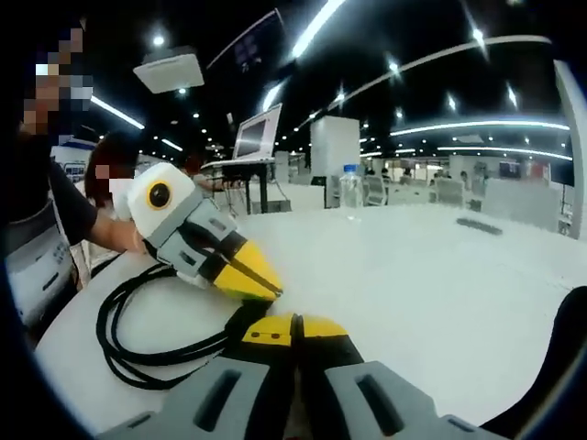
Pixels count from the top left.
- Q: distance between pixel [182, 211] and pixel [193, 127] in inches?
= 228
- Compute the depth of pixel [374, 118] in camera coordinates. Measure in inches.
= 178
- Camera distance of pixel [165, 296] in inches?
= 6
